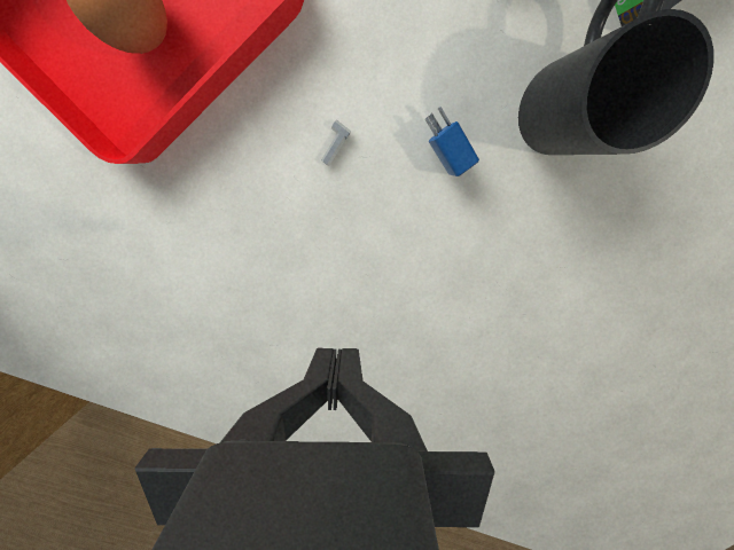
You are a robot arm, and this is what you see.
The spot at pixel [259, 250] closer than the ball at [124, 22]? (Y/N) N
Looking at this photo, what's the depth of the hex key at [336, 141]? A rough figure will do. 26 cm
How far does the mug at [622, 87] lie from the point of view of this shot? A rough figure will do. 23 cm
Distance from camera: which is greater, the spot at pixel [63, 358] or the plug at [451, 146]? The spot at pixel [63, 358]
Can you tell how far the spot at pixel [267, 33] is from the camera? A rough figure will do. 22 cm
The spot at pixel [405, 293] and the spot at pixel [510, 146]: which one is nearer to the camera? The spot at pixel [510, 146]
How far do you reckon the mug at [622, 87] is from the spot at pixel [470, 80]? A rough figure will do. 12 cm
